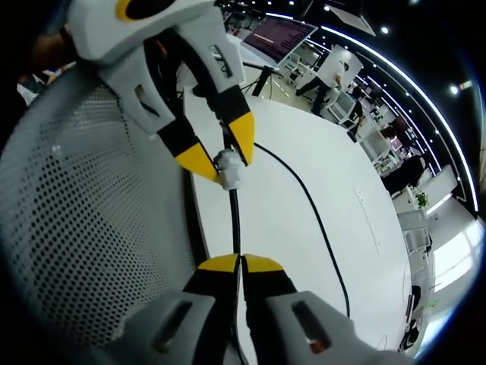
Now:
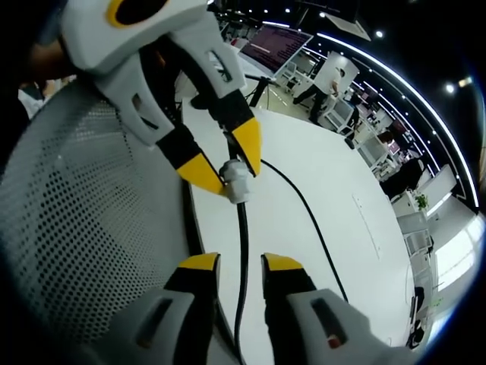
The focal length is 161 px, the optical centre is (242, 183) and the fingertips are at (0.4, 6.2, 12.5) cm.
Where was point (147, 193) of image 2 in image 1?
[148, 182]
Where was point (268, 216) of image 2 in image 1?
[268, 204]
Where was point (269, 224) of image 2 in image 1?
[268, 212]
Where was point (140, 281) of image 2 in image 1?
[141, 273]
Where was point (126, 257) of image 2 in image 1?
[127, 248]
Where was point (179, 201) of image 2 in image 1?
[180, 189]
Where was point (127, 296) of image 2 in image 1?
[129, 288]
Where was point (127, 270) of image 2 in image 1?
[128, 261]
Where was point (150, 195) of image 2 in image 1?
[151, 183]
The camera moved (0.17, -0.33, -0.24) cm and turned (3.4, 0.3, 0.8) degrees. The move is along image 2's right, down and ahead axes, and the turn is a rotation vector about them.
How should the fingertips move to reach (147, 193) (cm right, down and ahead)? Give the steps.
Same point in image 1: (148, 182)
Lens distortion: too large to triangulate
Depth by eye ≈ 25.0 cm
Right of the camera ≈ -16.9 cm
Down from the camera ≈ 1.7 cm
Offset = (right, down, depth) − fingertips = (-16.9, 1.7, 25.0) − (0.4, 6.2, 12.5) = (-17.3, -4.5, 12.5) cm
Is that point where the fingertips would close? no
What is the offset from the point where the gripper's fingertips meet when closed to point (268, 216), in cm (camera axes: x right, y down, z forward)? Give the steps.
Same point in image 1: (268, 204)
Lens distortion: small
Corrected for the turn = (268, 204) rotated by (-3.4, -0.3, -0.8) degrees = (268, 213)
Disparity in y = 213 − 216 = -3 px, too small to triangulate
Depth by eye ≈ 32.3 cm
Right of the camera ≈ 5.4 cm
Down from the camera ≈ 6.7 cm
Offset = (right, down, depth) − fingertips = (5.4, 6.7, 32.3) − (0.4, 6.2, 12.5) = (5.0, 0.5, 19.8) cm
Is that point where the fingertips would close? no
